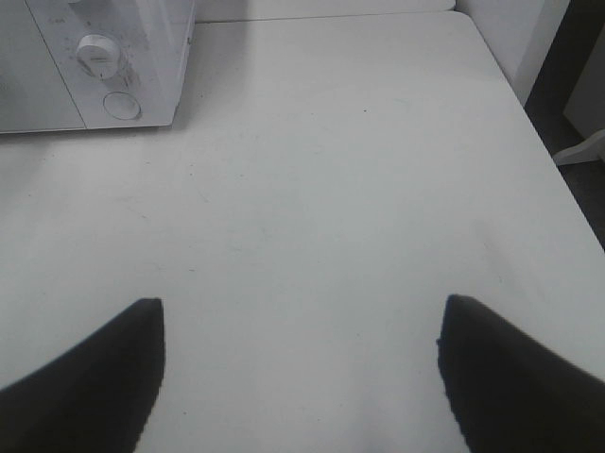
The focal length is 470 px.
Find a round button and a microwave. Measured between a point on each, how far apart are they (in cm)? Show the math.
Round button: at (120, 106), depth ≈ 49.1 cm
Microwave: at (87, 63), depth ≈ 43.3 cm
Offset in the image plane ≈ 2.7 cm
Depth offset = 49.1 - 43.3 = 5.8 cm
Distance = √(offset in the image plane² + depth offset²) = √(2.7² + 5.8²) = 6.4 cm
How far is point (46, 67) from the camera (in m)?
0.45
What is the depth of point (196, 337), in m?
0.38
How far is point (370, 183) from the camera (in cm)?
47.9
